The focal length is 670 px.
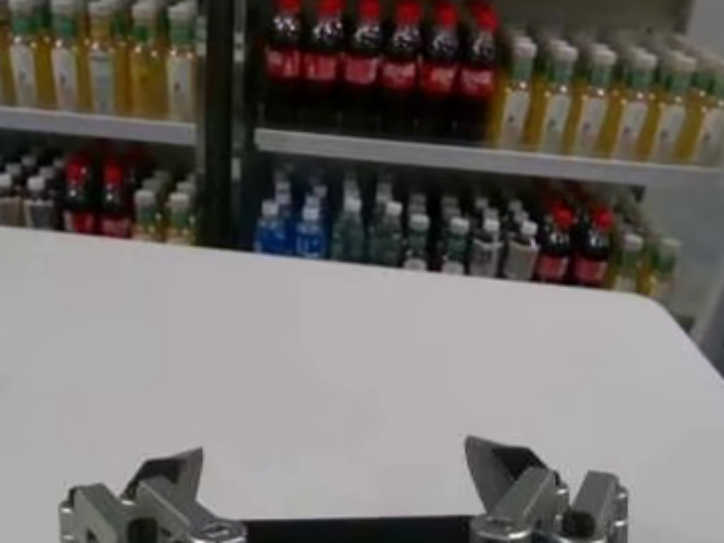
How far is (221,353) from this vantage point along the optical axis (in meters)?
0.443

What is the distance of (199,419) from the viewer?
37.6 cm

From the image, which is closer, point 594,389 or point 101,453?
point 101,453

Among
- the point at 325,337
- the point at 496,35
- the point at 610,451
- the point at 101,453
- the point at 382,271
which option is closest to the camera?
the point at 101,453

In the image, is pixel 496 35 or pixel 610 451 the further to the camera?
pixel 496 35

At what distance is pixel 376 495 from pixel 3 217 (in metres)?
1.229

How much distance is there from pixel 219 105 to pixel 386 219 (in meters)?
0.380

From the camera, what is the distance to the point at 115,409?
376 millimetres

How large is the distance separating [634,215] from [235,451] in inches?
51.28

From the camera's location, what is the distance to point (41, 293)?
0.485m

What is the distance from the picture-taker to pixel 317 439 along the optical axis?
1.232 feet

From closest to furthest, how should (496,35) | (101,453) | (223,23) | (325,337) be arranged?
(101,453), (325,337), (223,23), (496,35)

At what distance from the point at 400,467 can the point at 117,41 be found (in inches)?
43.69

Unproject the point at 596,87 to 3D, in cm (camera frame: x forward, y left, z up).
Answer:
(124.2, -41.9, 32.9)

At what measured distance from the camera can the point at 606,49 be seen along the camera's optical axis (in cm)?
125.1

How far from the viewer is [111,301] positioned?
48.6 centimetres

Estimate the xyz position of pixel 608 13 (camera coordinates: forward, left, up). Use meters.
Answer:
(1.513, -0.533, 0.559)

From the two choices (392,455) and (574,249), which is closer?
(392,455)

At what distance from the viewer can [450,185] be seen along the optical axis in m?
1.535

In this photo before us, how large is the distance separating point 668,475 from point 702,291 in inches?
44.12

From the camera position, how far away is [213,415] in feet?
1.253

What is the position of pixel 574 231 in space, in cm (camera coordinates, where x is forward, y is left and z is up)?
(135.4, -42.0, 7.7)

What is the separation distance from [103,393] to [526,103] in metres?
1.048
